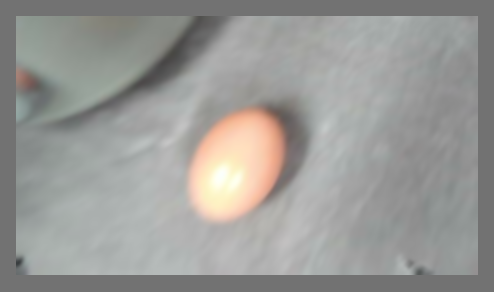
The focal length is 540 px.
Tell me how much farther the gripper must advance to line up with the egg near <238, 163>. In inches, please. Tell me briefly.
5.0 inches along the approach axis.
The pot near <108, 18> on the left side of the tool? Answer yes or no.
yes
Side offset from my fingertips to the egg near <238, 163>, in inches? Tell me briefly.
0.3 inches to the right to line up with the egg near <238, 163>.
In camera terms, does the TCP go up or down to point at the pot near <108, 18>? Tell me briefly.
Should be up.
